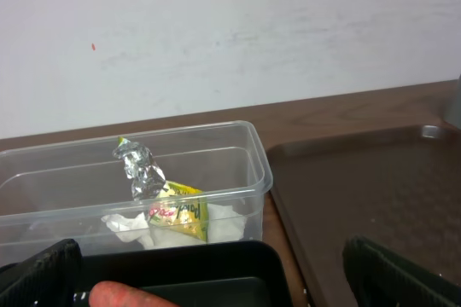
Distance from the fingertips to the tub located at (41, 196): 36.3 cm.
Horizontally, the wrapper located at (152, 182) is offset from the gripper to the left.
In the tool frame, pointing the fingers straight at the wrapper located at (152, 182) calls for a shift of 6.9 cm to the left and 9.7 cm down.
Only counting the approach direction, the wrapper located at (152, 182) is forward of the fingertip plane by 19.9 cm.
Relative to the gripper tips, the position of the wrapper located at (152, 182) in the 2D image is higher.
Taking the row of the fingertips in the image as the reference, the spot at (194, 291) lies below it.
